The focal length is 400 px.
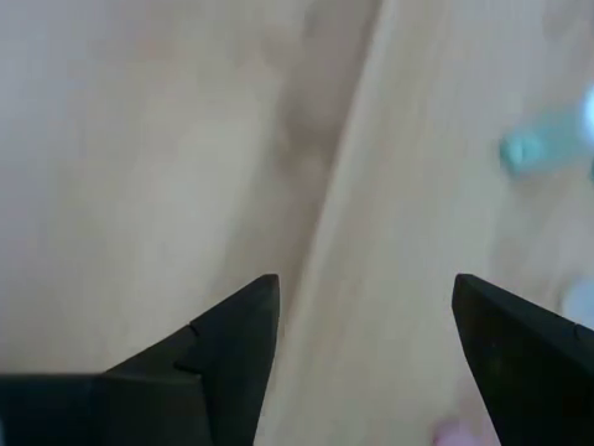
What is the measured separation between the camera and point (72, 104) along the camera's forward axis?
0.24 meters

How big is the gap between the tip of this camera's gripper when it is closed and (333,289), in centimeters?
9.1

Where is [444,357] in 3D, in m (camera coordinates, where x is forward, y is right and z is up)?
(0.200, 0.077, -0.069)

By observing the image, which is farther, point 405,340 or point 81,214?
point 81,214

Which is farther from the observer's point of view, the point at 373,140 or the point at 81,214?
the point at 81,214

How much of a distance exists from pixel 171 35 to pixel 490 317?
0.24 m

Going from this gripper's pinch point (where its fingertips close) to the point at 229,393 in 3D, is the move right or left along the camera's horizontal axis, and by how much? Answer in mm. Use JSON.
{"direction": "left", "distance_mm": 31}

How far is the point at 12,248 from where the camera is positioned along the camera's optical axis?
228 millimetres

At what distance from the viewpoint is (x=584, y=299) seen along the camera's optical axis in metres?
0.19

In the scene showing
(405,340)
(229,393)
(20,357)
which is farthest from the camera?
(20,357)

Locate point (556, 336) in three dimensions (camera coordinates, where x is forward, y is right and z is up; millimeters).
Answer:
(66, 45, -20)

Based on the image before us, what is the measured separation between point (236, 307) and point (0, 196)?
21.0cm

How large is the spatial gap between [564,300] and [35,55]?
32.5cm

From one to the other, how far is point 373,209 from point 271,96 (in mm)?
101

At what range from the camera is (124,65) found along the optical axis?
0.794 ft

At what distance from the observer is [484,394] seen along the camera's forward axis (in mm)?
86

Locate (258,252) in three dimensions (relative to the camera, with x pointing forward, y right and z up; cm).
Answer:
(24.1, -2.2, -1.7)

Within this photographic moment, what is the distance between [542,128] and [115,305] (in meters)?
0.24

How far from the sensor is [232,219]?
0.790 feet

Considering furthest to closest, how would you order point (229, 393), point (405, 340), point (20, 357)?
point (20, 357), point (405, 340), point (229, 393)

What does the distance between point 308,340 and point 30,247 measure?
16.1cm

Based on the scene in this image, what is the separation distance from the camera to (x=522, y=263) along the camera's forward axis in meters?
0.21

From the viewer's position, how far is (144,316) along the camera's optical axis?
0.23 m

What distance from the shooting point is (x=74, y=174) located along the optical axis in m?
0.23

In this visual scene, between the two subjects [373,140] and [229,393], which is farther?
[373,140]

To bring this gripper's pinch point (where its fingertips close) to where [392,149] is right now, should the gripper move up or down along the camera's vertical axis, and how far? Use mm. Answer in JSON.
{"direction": "up", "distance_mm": 59}

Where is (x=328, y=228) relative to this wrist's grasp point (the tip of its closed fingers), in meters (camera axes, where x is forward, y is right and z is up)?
(0.093, -0.002, 0.017)
